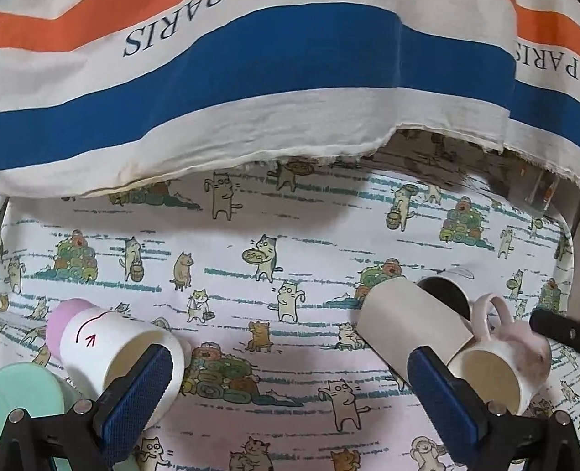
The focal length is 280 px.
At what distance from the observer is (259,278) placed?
311 mm

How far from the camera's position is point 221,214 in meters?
0.294

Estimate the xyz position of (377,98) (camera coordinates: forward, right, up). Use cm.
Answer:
(17.4, 6.1, 9.8)

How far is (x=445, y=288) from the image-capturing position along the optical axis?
25.8 centimetres

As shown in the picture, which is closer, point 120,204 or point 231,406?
point 231,406

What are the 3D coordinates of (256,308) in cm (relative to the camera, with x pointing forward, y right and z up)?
(29.6, -3.7, -7.9)

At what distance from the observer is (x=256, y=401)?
0.191 metres

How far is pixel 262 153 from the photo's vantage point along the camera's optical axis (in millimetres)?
182

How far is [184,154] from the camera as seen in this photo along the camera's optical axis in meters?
0.181

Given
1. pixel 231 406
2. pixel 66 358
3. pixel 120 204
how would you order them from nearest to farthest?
1. pixel 66 358
2. pixel 231 406
3. pixel 120 204

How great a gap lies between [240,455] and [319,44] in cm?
27.7

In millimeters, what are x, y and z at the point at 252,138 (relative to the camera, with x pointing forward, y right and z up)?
(177, -25, 64)

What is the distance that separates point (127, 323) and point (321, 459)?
162mm

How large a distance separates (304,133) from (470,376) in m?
0.225

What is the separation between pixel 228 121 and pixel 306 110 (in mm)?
50

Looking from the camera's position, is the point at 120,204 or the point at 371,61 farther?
the point at 120,204

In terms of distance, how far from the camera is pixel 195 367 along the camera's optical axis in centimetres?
20.9

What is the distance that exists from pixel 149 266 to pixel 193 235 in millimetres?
67

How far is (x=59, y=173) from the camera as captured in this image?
19.0cm

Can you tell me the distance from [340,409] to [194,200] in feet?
0.805

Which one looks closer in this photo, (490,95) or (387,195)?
(490,95)

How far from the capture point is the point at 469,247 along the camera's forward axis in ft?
1.070

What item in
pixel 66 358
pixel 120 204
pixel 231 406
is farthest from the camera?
pixel 120 204
